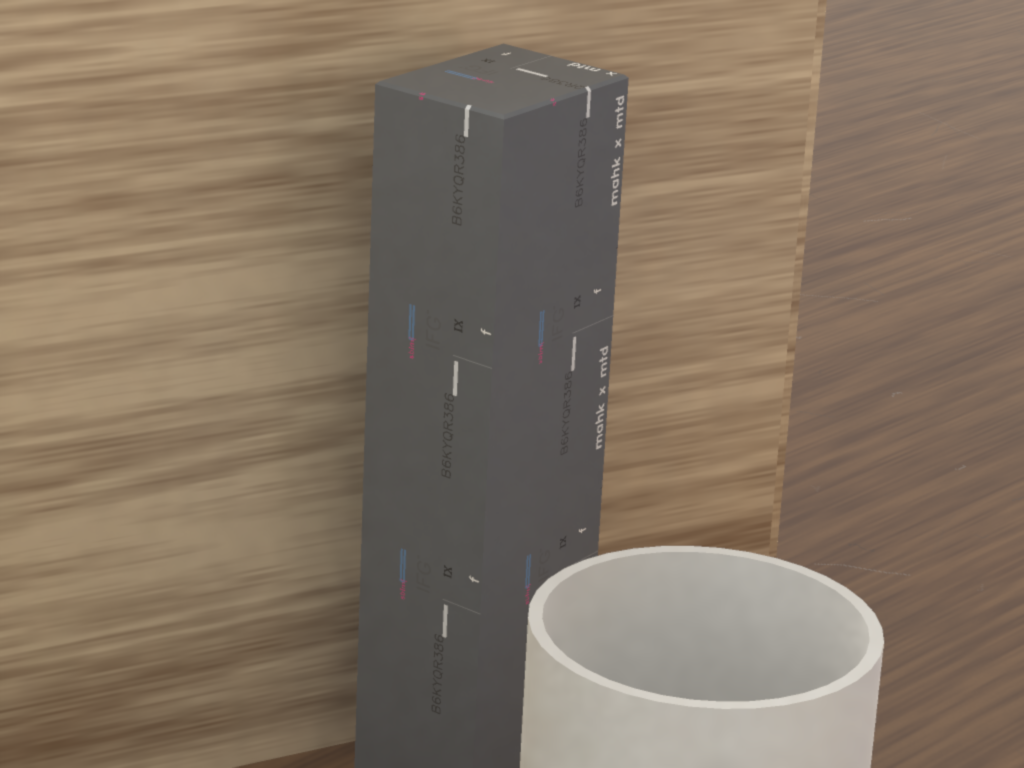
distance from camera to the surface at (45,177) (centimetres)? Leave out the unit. 66.2
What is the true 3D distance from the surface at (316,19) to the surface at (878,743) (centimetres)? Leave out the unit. 25.0
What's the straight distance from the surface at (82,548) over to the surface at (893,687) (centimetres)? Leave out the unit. 23.8
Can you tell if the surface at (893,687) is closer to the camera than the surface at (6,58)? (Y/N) N.
